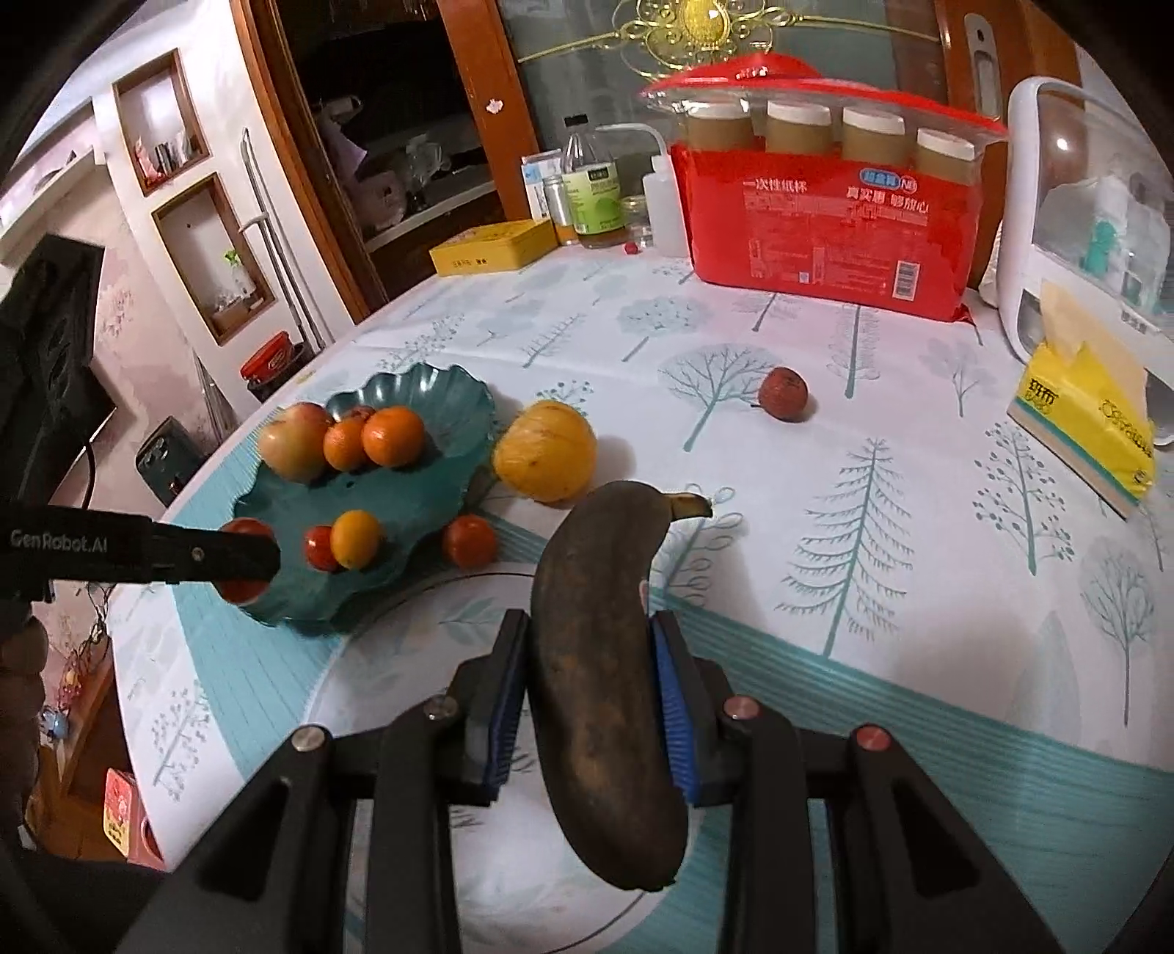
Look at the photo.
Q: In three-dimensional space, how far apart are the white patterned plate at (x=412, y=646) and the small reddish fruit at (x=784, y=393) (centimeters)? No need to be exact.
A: The distance is about 25cm.
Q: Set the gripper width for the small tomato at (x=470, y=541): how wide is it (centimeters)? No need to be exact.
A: The small tomato at (x=470, y=541): about 3cm.
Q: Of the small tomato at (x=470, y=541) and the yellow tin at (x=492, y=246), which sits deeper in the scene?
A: The yellow tin, by depth.
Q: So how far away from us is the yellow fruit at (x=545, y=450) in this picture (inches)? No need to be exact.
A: Approximately 9in.
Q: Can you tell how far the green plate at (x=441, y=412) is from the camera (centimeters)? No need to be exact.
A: Depth: 32cm.
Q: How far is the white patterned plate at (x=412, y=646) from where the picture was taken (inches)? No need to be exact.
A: That's 8in.
